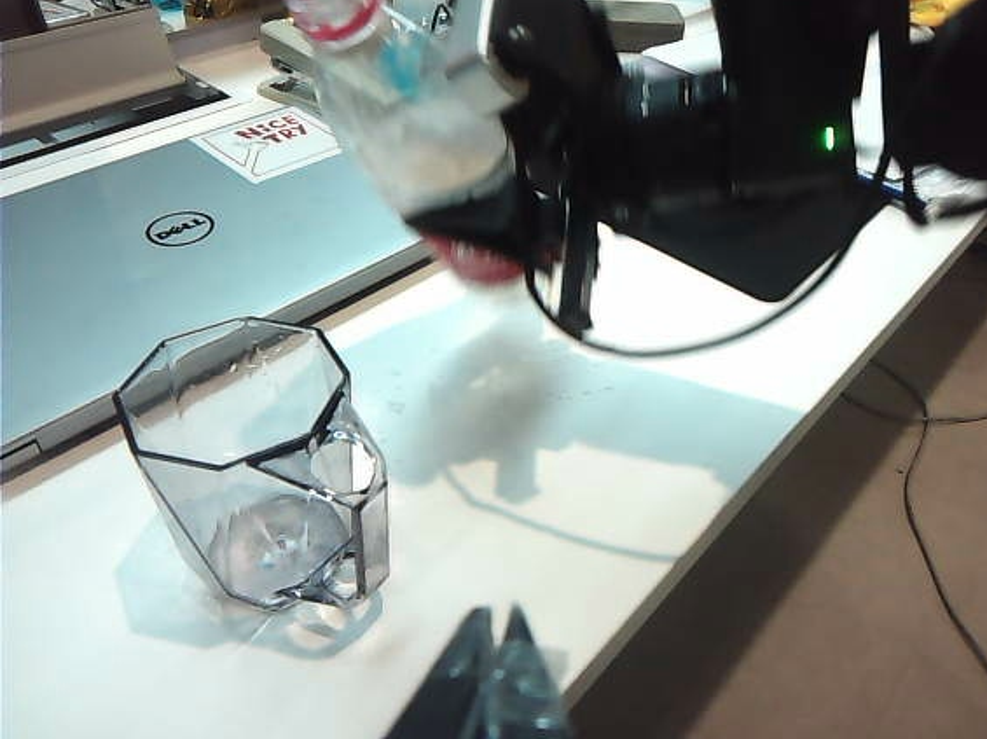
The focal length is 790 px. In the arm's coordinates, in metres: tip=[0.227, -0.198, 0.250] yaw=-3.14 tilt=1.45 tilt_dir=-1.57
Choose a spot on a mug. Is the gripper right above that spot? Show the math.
Mug: pixel (264, 460)
Where the gripper would land: below the picture
Offset right in the picture ~ -0.095 m
Offset up in the picture ~ 0.135 m
Picture right, in the arm's axes = (cos(yaw), sin(yaw)) = (cos(-3.14), sin(-3.14)) = (-1.000, -0.002)
Picture up, in the arm's axes = (-sin(yaw), cos(yaw)) = (0.002, -1.000)
Move = offset right * picture right + offset up * picture up = -0.095 * (-1.000, -0.002) + 0.135 * (0.002, -1.000) = (0.095, -0.135) m
New position = tip + move = (0.227, -0.198) + (0.095, -0.135) = (0.322, -0.333) m
Distance to move = sqrt(0.095**2 + (-0.135)**2) = 0.165 m
Lined up (within 0.02 m)? 0.165 >= 0.02, so no
